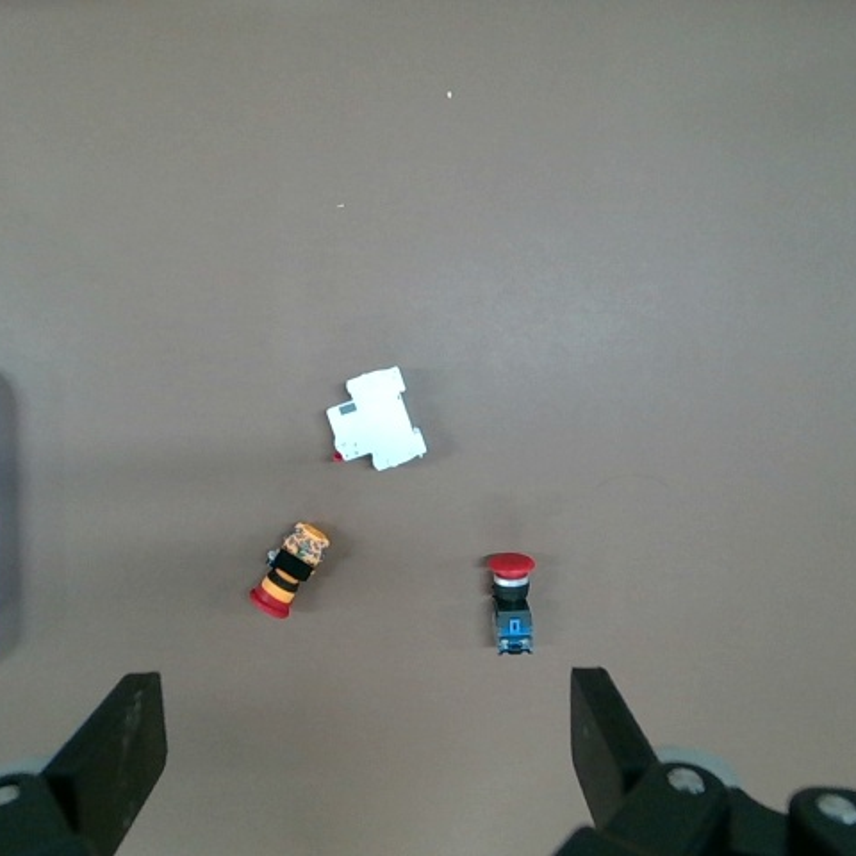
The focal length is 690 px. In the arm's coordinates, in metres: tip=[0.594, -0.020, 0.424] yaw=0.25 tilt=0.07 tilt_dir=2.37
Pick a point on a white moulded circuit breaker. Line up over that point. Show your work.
White moulded circuit breaker: pixel (370, 423)
Spot straight below the gripper: (412, 470)
Offset right in the image ≈ -0.033 m
Offset up in the image ≈ 0.041 m
Image right, in the arm's axes = (cos(yaw), sin(yaw)) = (cos(0.25), sin(0.25)) = (0.969, 0.247)
Image up, in the arm's axes = (-sin(yaw), cos(yaw)) = (-0.247, 0.969)
Move = offset right * image right + offset up * image up = -0.033 * (0.969, 0.247) + 0.041 * (-0.247, 0.969) = (-0.042, 0.032) m
Target = tip + move = (0.594, -0.020) + (-0.042, 0.032) = (0.552, 0.012) m
Distance to move = sqrt((-0.042)^2 + 0.032^2) = 0.053 m
Lined up already (within 0.02 m)? 0.053 >= 0.02, so no
